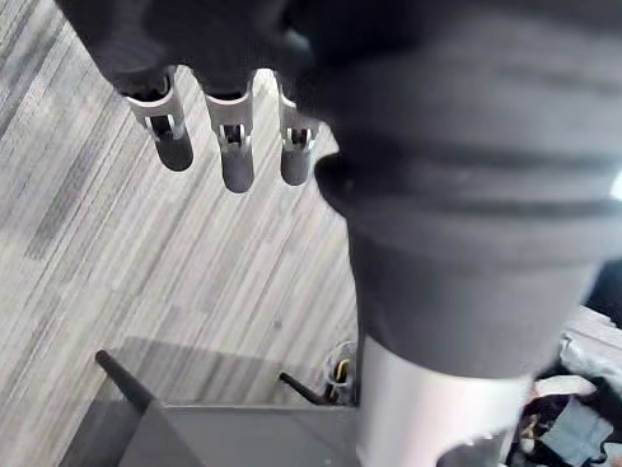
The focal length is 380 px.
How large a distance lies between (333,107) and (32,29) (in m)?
0.61

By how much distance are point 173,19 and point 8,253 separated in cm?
65.2

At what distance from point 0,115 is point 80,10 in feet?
1.85

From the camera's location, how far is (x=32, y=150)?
53.3 cm

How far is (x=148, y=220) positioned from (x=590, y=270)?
742mm

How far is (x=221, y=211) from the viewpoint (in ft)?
2.78

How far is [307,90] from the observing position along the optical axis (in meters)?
0.07

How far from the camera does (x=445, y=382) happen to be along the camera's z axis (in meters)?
0.08

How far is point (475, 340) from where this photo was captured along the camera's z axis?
76 millimetres

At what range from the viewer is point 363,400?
3.98 inches

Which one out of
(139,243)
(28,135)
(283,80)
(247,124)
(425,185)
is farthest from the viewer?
(139,243)

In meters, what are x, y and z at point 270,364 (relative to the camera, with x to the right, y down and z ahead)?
(-0.131, 0.418, 1.229)

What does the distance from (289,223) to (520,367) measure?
94.9 cm

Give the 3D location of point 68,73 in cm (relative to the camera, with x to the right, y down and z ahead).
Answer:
(-34.7, -22.9, 53.0)

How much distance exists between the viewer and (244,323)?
105.2cm

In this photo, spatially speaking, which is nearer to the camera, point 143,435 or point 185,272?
point 143,435

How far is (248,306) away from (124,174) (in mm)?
509

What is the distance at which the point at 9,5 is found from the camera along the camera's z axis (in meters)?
0.46

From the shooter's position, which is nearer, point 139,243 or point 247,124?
point 247,124

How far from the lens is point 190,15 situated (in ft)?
0.25

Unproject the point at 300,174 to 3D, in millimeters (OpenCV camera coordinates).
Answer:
(-5, -30, 200)

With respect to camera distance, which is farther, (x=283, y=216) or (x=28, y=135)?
(x=283, y=216)

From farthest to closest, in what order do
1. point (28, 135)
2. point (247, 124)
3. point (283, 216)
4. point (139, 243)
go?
point (283, 216) > point (139, 243) > point (28, 135) > point (247, 124)
